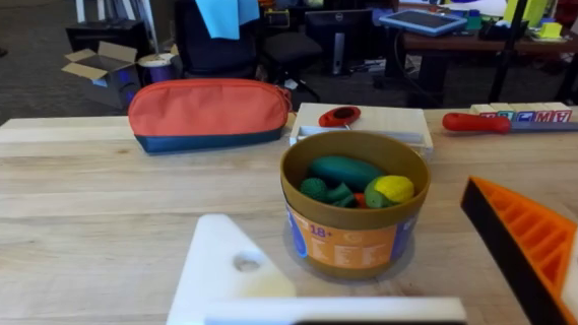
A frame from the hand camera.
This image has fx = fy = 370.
> Measure point <311, 74> to point <322, 248>, straight line. Measure in m.
2.909 m
> I'm trying to figure out if point <105, 143> or point <217, 21> is closer to the camera. Which?
Point <105, 143>
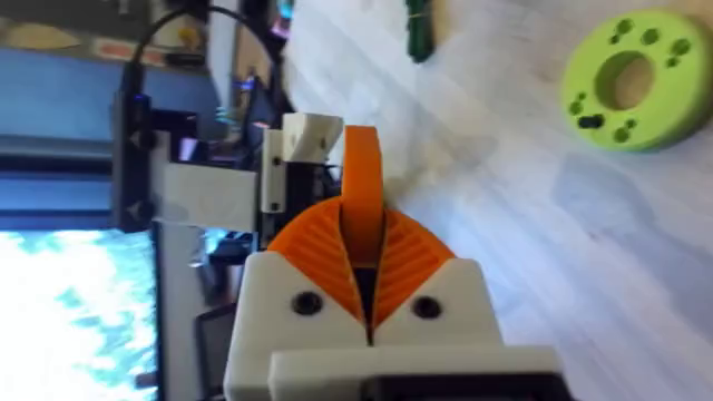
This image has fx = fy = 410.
> Measure point <188, 33> to point <426, 359>, straight line. Measure in m.
4.216 m
> I'm trying to figure out if point <294, 297> or point <188, 33> is closer to the camera. Which?
Point <294, 297>
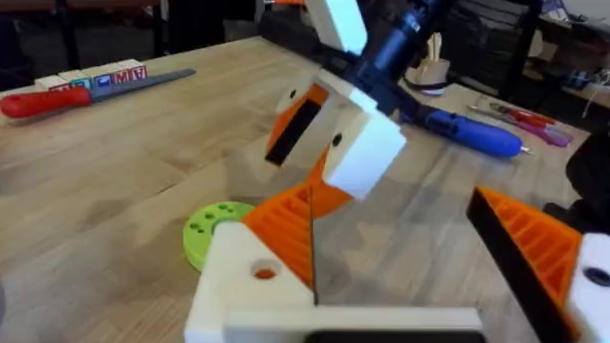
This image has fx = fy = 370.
> Measure point <99, 256> to point <57, 223>, straight line. Measure in m.
0.063 m
> I'm trying to figure out if point <333, 64> or point <99, 256> is closer to the camera. Which?
Point <333, 64>
